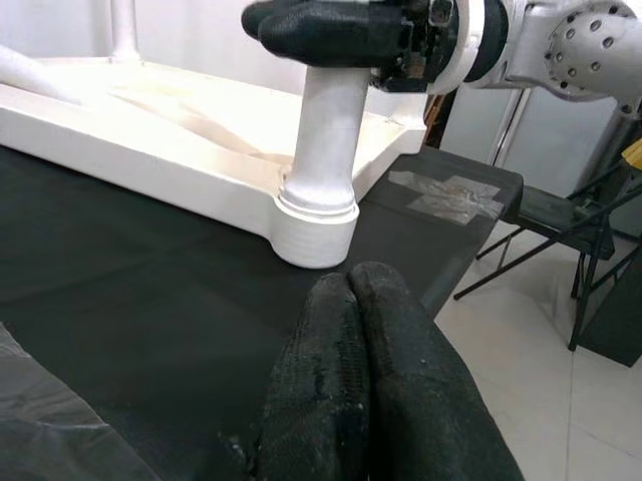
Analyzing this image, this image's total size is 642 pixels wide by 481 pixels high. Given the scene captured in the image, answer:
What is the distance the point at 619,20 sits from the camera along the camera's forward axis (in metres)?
0.226

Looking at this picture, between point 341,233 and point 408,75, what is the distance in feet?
0.334

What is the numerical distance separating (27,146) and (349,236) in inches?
11.36

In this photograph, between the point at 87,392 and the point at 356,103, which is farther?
the point at 356,103

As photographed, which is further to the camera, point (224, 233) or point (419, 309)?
point (224, 233)

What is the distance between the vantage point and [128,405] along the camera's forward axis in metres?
0.166

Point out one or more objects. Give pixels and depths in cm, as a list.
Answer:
- socket [316,225]: 25.0 cm

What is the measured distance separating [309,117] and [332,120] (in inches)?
0.57

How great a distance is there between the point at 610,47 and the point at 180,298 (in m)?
0.281

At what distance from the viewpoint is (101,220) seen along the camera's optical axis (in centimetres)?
28.5

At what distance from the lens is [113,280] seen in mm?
233

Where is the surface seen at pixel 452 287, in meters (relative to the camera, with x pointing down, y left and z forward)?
(0.034, -0.092, 0.296)

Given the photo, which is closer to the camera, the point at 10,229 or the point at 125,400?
the point at 125,400

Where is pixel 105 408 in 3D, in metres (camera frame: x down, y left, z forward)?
(0.067, 0.088, 0.163)

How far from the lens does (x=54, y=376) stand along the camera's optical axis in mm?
171

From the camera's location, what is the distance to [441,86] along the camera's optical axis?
0.243 meters

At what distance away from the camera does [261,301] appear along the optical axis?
0.786 feet

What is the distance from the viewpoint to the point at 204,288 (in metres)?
0.241
